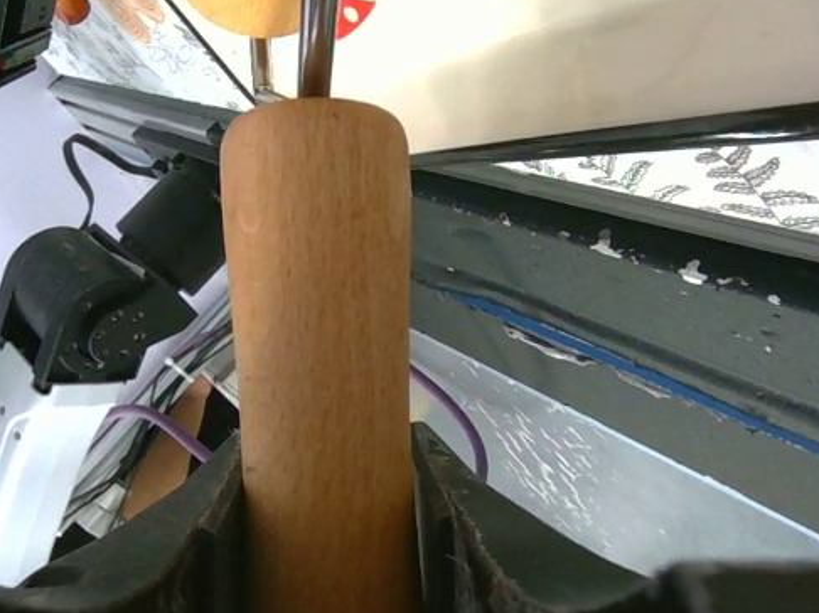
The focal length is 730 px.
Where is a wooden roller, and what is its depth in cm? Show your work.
Position in the image: (312, 150)
Edge pixels: (241, 420), (406, 413)
Apparent size = sqrt((406 - 241)**2 + (420 - 413)**2) = 165 px
Actual size ~ 2.6 cm
Distance = focal length * actual size / apparent size = 730 * 2.6 / 165 = 11.5 cm
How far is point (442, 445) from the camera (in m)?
0.123
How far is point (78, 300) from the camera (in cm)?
37.9
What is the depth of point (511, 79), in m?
0.165
